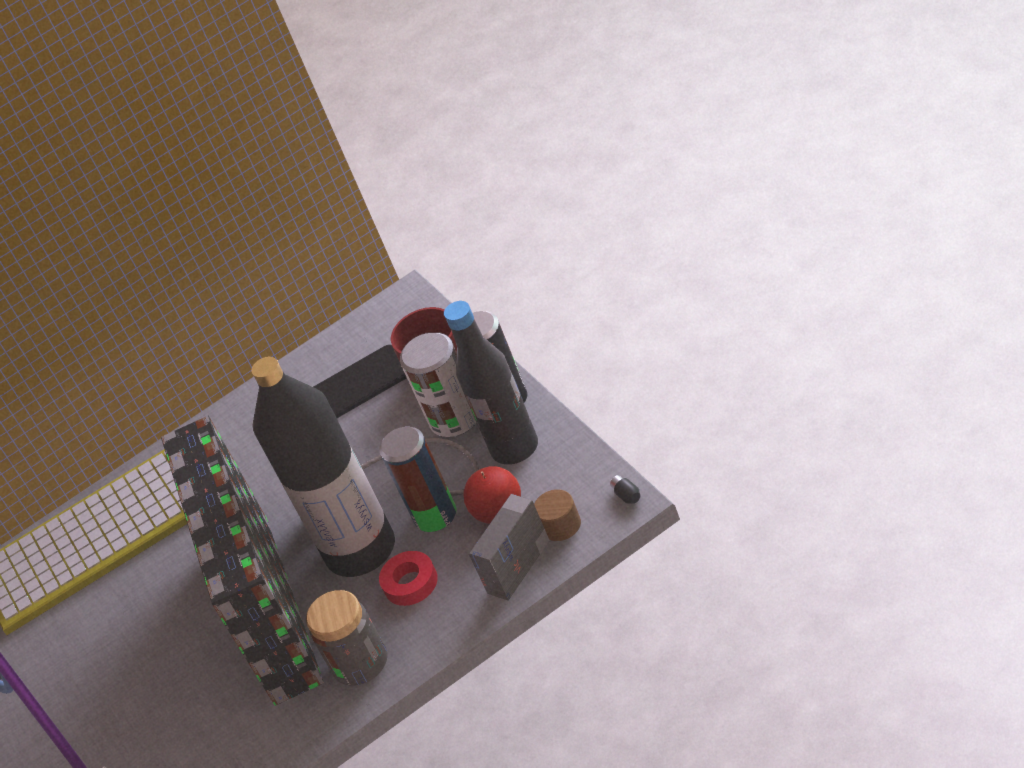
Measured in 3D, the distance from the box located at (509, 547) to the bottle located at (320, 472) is 0.2 m.
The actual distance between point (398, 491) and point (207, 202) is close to 0.5 m.
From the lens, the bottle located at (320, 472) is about 2.3 m away.
